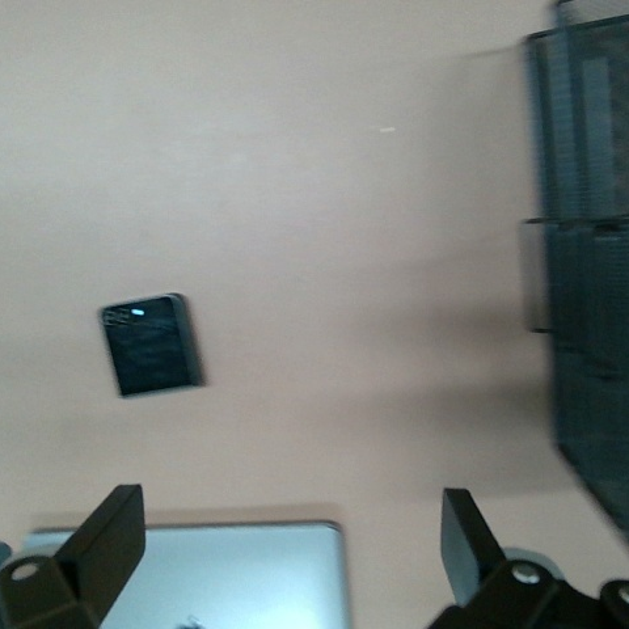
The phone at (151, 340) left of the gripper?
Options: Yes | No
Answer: Yes
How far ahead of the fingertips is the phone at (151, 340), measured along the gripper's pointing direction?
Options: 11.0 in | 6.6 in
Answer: 11.0 in
